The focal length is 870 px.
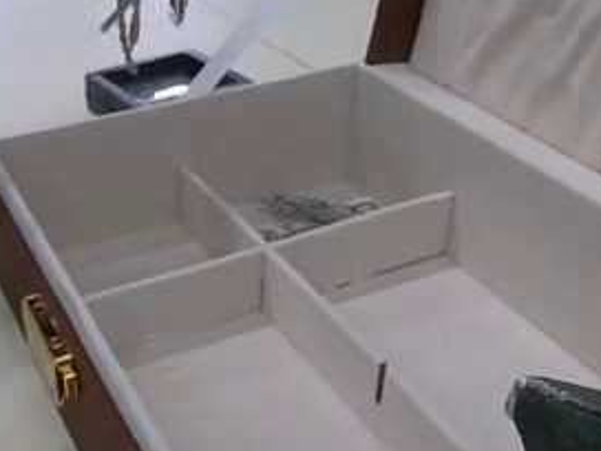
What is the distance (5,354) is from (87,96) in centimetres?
21.7

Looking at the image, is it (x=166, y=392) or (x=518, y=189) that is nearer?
(x=166, y=392)

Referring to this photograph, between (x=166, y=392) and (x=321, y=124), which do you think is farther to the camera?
(x=321, y=124)

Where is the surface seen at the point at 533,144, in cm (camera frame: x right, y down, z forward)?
(8.0, -2.7, 32.4)

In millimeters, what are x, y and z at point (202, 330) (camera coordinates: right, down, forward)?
(-34, 36, 294)

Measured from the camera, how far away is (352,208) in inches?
14.39

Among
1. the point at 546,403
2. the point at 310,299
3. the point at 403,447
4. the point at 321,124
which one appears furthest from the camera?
the point at 321,124

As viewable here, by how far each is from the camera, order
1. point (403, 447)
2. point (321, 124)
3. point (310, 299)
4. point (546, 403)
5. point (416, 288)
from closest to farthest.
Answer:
1. point (546, 403)
2. point (403, 447)
3. point (310, 299)
4. point (416, 288)
5. point (321, 124)

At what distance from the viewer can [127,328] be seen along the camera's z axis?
0.28 meters

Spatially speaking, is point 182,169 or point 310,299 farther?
point 182,169

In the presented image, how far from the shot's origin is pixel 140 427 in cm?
18.1

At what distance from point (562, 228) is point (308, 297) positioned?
8.5cm

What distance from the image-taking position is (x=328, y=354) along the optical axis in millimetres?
273

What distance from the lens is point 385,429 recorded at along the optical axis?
0.25 meters

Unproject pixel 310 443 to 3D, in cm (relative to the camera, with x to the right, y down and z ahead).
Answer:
(0.3, 6.4, 25.0)

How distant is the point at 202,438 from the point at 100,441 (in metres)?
0.04

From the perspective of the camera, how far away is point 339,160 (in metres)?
0.38

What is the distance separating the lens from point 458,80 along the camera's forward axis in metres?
0.36

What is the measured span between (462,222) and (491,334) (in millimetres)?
48

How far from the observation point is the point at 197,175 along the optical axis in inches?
13.73

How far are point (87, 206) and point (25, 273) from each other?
0.223 feet

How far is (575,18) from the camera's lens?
0.32 metres

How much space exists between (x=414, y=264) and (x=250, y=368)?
8.7cm
